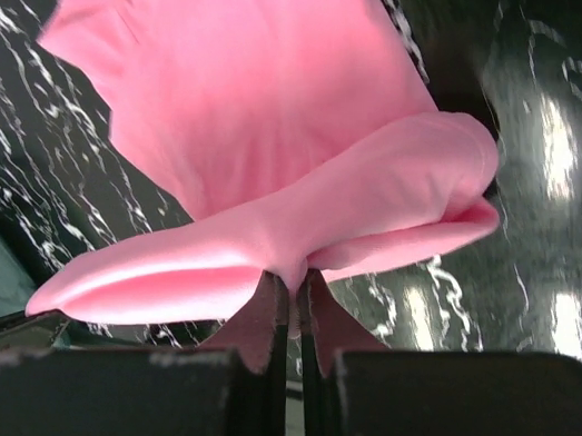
The camera's distance to the spot at pixel (500, 138) comes out to 231 mm.
For the spot at pixel (252, 7) versus the pink cloth at (263, 154), closer to the camera is the spot at pixel (252, 7).
The spot at pixel (270, 178) appears at a camera distance of 298 mm.
The nearer to the camera, of the spot at pixel (75, 246) and the spot at pixel (406, 317), is the spot at pixel (406, 317).
